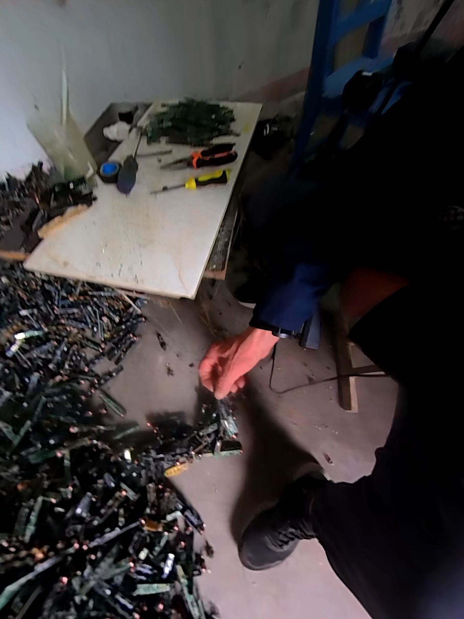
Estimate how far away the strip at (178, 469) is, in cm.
61.3
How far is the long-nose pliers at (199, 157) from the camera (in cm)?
48.8
